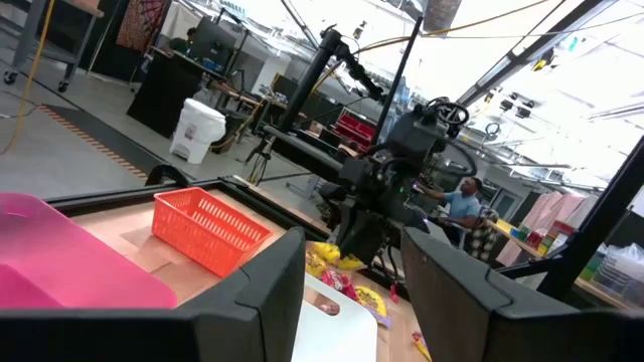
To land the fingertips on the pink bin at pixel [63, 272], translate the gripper 0.244 m left, 0.117 m down and 0.146 m forward.
